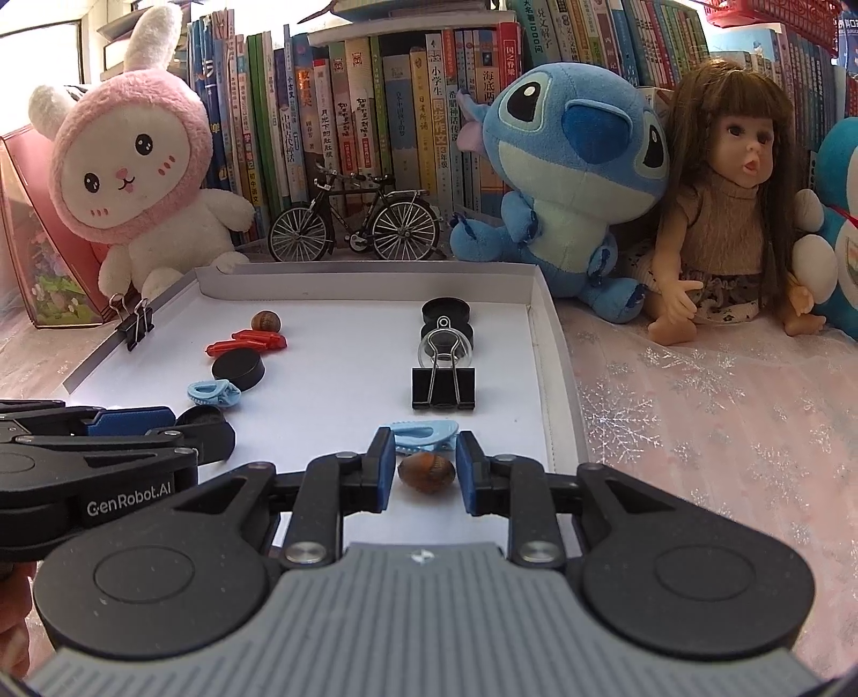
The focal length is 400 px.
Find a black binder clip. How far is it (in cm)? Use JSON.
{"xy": [445, 383], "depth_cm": 20.7}
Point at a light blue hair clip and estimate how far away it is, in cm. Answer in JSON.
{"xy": [209, 393], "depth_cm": 20.7}
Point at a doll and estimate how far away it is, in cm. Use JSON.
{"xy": [716, 262], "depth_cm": 25.9}
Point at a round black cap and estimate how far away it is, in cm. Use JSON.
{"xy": [239, 366], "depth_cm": 22.7}
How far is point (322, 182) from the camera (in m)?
0.386
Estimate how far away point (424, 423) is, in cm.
18.5
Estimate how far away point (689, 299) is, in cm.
21.7
